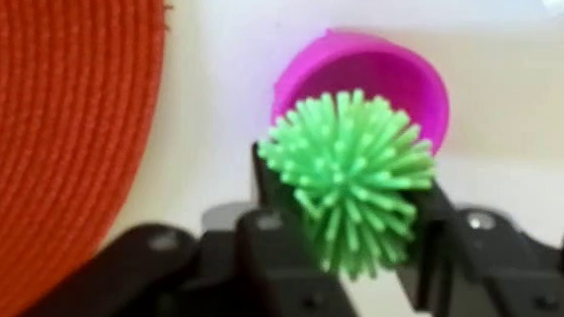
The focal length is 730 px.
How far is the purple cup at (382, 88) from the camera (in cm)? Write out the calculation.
Real size ≈ 5.8 cm
Edges: (282, 70), (448, 101)
Apparent size = √((448 - 282)² + (101 - 70)²) = 169 px
Distance = focal length × real size / apparent size = 730 × 5.8 / 169 = 25.1 cm
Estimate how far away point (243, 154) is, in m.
0.286
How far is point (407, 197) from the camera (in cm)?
14.1
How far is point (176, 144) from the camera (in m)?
0.281
